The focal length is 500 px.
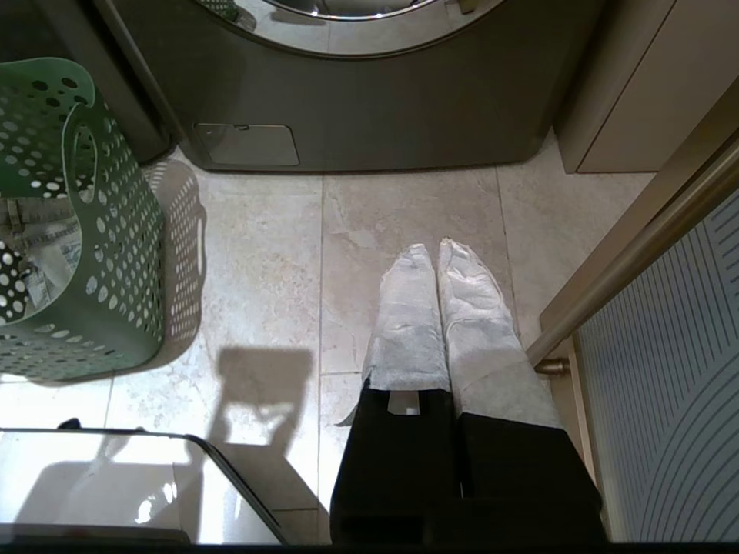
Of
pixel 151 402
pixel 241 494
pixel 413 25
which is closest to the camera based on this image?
pixel 241 494

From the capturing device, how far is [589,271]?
612mm

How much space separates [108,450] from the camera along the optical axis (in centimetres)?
53.0

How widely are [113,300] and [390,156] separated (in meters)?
0.51

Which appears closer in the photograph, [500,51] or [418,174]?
[500,51]

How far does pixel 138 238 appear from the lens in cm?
75.3

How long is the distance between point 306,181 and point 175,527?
0.63 m

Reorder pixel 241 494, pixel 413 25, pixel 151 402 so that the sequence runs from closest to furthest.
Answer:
pixel 241 494 → pixel 413 25 → pixel 151 402

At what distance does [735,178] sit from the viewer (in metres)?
0.28

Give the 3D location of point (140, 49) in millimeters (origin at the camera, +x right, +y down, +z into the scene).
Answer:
(-319, -317, 704)

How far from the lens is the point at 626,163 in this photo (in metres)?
0.89

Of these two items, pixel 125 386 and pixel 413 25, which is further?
pixel 125 386

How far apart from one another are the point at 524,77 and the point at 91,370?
79.4cm

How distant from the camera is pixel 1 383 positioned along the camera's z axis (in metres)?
0.82

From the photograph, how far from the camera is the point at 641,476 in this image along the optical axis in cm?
51.8

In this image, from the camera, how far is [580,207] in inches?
35.73

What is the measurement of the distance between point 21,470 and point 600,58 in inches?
36.15

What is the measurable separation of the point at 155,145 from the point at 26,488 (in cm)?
62.8

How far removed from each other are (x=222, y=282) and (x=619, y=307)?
0.63 metres

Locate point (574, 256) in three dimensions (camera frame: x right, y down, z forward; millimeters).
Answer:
(367, -37, 871)

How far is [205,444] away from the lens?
53.3cm

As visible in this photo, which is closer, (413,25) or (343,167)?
(413,25)

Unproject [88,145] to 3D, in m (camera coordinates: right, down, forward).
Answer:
(-0.366, -0.172, 0.663)
